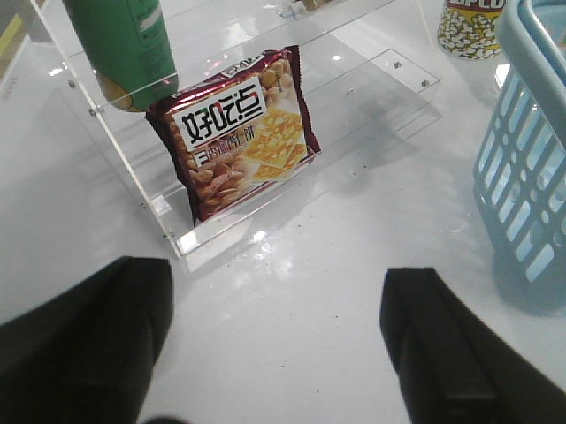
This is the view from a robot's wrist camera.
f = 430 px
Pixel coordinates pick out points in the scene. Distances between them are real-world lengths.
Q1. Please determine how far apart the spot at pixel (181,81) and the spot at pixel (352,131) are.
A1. around 212 mm

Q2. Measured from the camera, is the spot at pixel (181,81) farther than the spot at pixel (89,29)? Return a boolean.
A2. true

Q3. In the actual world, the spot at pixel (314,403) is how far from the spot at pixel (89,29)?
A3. around 319 mm

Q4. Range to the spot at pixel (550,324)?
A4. around 359 mm

